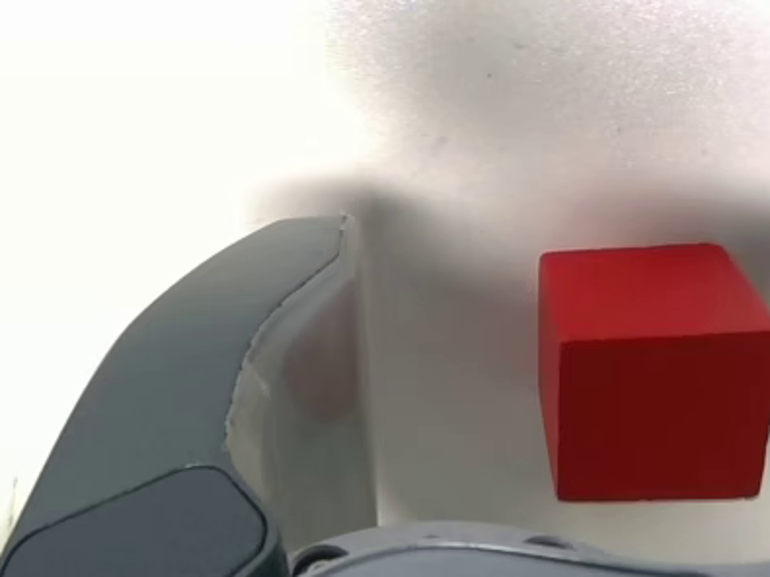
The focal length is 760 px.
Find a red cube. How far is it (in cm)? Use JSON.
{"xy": [659, 340], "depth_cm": 13.8}
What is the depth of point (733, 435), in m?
0.14
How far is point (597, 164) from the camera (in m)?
0.16
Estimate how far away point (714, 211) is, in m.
0.17
